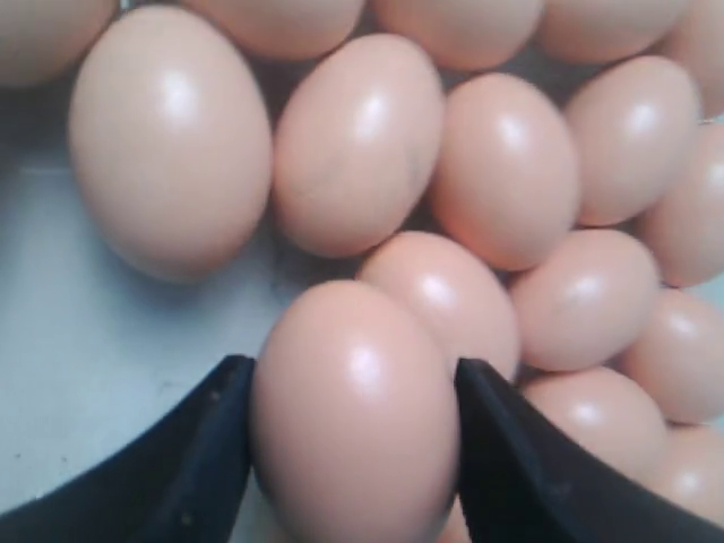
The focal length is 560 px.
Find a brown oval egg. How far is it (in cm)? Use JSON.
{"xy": [355, 424], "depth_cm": 9.4}
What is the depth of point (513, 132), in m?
0.151
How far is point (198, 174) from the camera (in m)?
0.120
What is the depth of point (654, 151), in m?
0.172
